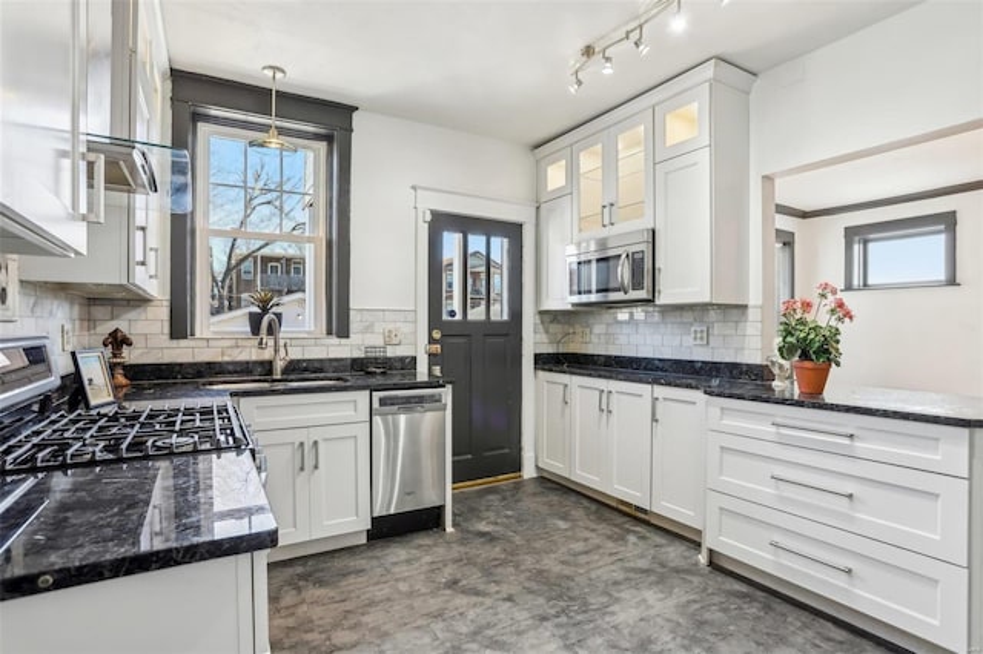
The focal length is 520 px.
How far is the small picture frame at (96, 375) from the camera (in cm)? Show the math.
Edge pixels: (87, 349), (101, 407)
Actual size ≈ 23.3 cm
Apparent size = √((101 − 87)² + (407 − 349)²) = 60 px
Distance from the camera = focal length × actual size ÷ apparent size = 520 × 23.3 ÷ 60 = 201.9 cm
